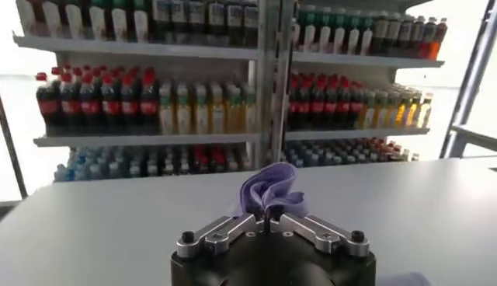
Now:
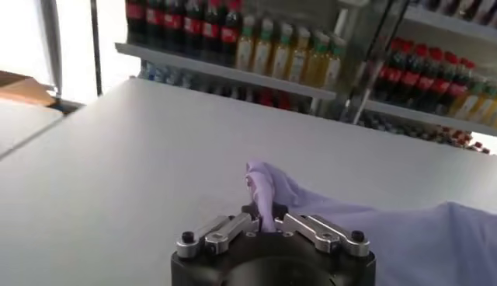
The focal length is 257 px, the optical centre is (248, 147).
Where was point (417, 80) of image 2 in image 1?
[323, 106]
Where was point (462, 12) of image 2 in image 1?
[338, 49]
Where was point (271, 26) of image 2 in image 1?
[186, 92]
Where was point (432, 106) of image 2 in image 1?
[344, 123]
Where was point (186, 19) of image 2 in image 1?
[103, 102]
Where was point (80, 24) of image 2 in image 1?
out of view
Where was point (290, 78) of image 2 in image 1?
[215, 131]
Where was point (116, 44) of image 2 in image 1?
[35, 140]
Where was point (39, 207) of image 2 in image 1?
out of view
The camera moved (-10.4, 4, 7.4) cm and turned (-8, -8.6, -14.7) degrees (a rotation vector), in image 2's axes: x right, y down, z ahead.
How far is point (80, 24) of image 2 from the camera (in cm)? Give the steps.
Same point in image 1: out of view, so can't triangulate
Depth: about 147.9 cm
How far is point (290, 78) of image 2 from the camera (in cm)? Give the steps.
Same point in image 1: (215, 131)
Lens distortion: small
With the camera's turn undone = (215, 131) rotated by (8, 8.6, 14.7) degrees = (263, 92)
Shift in x = 263 - 290 = -27 px
Pixels from centre = 263 - 248 = 15 px
Depth = (focal length * move right - pixels from centre * move ahead) / shift = (257 * (-10.4) - 15 * 7.4) / (-27) = (-2672.8 - 111) / (-27) = -2783.8 / (-27) = 103.1 cm
